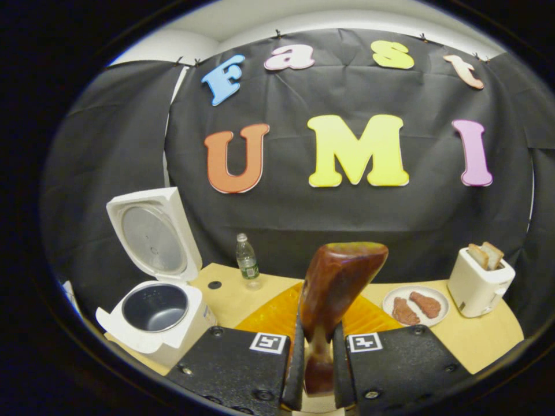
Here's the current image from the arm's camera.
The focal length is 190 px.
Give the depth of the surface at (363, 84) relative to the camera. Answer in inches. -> Looks like 20.9 inches.
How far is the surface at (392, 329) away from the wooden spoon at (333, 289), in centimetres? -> About 4.1 centimetres.
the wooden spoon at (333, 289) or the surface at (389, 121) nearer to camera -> The wooden spoon at (333, 289), by the look of it.
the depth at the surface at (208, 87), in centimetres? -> Estimated at 75.7 centimetres.
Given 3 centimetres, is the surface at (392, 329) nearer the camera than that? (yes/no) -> No.
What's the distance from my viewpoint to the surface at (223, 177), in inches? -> I'd estimate 29.7 inches.
